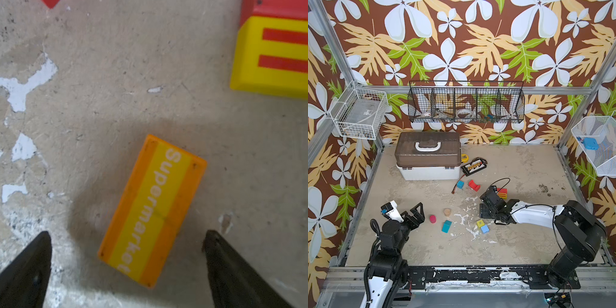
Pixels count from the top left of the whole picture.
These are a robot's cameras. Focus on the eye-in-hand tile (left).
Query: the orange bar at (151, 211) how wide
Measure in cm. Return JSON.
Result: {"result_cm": 3}
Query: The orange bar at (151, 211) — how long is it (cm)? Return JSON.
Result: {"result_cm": 6}
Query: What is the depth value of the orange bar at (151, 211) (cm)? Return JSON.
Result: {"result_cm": 9}
